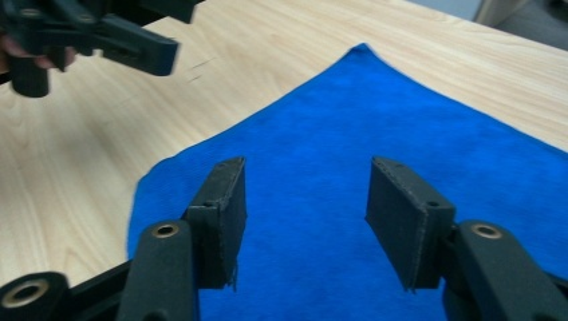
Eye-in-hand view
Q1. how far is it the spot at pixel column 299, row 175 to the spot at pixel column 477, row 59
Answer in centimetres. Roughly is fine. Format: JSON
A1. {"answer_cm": 24}

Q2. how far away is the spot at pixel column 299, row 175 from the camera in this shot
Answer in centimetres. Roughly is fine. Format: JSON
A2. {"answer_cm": 23}

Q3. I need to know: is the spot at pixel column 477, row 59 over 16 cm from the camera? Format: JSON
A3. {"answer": true}

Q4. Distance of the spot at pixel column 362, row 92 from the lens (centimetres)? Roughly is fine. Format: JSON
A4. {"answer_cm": 28}

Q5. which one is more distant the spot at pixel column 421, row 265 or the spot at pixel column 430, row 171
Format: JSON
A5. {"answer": "spot at pixel column 430, row 171"}

